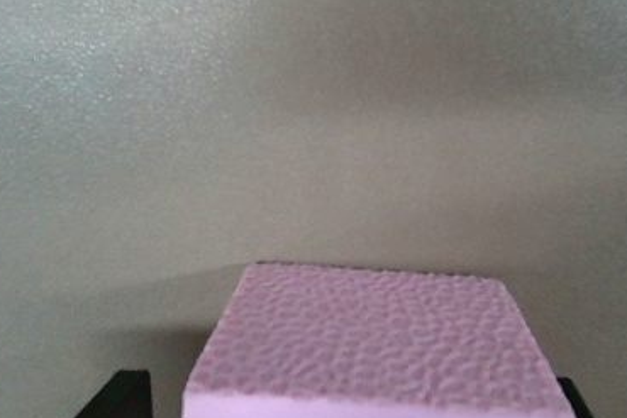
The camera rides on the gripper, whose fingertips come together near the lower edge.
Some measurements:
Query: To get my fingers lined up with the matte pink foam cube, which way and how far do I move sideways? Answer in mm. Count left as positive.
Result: -9
